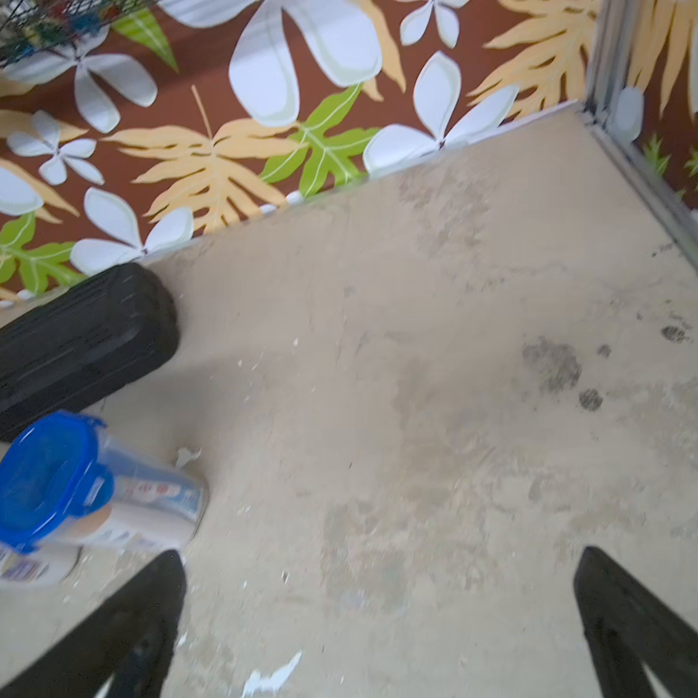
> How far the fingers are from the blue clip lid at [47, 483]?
about 28.7 centimeters
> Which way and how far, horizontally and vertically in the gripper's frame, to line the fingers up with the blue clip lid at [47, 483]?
22.7 centimeters to the left / 11.0 centimeters down
